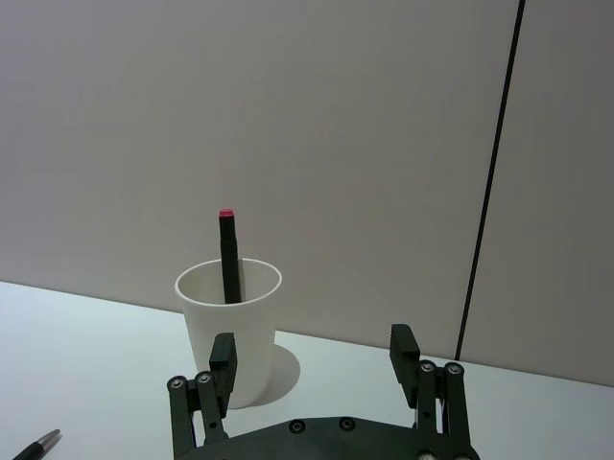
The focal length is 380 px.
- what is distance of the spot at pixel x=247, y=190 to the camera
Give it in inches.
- Around 15.6 in.
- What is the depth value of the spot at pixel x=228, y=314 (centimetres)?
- Approximately 28.5 cm.
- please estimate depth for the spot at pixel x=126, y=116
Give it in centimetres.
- That's 40.2 cm.
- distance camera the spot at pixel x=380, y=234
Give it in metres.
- I'd estimate 0.374 m.
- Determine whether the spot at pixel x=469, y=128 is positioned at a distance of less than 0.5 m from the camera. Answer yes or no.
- Yes
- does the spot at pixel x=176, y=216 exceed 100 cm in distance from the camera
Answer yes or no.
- No
